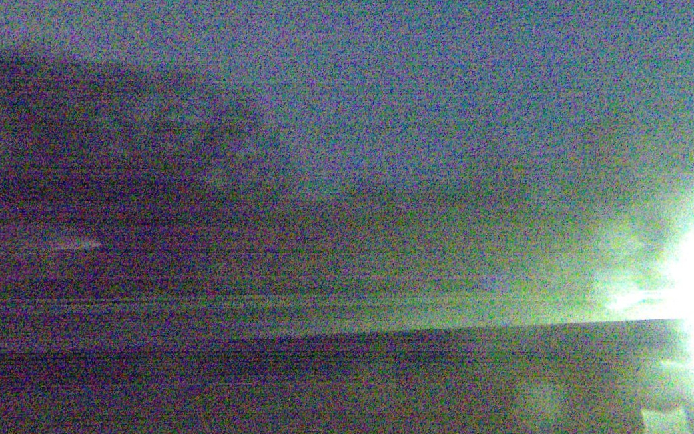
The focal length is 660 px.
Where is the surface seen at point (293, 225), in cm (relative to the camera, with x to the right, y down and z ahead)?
(-257, 38, 3121)

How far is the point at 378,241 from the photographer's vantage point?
3371cm

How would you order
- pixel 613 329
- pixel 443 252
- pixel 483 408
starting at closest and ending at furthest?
pixel 483 408 < pixel 613 329 < pixel 443 252

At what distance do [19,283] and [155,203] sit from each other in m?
6.03

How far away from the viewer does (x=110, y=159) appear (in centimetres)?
3637

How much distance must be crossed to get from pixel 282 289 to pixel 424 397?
2732cm

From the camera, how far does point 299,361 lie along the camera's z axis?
552 centimetres

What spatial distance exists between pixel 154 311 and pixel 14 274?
5.36m

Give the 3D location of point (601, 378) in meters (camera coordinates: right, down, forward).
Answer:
(1.75, 1.07, 4.54)

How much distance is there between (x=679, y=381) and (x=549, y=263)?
37089 mm

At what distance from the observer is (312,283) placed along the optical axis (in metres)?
31.5

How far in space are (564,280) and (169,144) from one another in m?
25.4

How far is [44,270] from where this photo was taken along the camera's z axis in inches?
984

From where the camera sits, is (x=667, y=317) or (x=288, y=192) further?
(x=288, y=192)

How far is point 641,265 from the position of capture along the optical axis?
45542 millimetres

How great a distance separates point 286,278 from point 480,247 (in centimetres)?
1273

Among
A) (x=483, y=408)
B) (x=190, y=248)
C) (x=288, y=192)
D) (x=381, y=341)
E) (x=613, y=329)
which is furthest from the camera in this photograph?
(x=288, y=192)

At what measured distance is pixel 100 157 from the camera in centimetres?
3650

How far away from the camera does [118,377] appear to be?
4.72 metres

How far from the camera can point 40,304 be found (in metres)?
23.1

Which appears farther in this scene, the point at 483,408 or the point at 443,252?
the point at 443,252

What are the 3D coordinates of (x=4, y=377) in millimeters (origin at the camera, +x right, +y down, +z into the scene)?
(-2315, 1045, 4305)

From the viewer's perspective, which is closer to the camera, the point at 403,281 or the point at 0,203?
the point at 0,203
